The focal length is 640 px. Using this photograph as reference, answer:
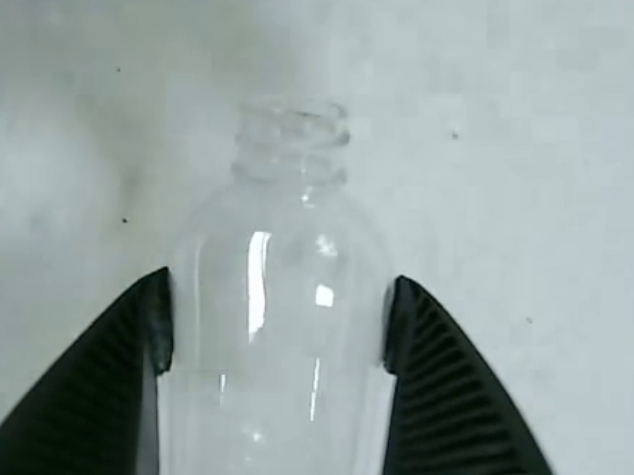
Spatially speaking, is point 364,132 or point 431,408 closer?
point 431,408

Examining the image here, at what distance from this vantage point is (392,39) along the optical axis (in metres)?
0.152

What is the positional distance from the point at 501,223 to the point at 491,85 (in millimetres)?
38

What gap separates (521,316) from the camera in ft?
0.613

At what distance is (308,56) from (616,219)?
96mm

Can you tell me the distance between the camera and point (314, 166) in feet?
0.512

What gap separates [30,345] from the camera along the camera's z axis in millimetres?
168

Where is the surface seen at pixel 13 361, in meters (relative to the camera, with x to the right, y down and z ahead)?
(-0.080, 0.033, 0.169)

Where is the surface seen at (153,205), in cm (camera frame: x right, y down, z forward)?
(-4.0, -0.8, 15.9)

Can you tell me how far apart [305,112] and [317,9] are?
0.023 m

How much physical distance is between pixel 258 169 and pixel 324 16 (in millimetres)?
38

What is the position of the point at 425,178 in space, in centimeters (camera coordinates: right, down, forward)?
(2.8, -1.5, 16.6)

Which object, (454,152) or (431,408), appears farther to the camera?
(454,152)

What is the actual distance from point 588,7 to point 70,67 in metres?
0.122

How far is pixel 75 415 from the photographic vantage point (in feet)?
0.307

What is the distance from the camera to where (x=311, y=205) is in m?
0.155

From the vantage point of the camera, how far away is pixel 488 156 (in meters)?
0.167

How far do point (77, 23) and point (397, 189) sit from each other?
0.085 meters

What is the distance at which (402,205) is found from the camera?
0.551 feet

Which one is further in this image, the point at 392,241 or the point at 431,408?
the point at 392,241

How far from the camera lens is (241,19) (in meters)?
0.145
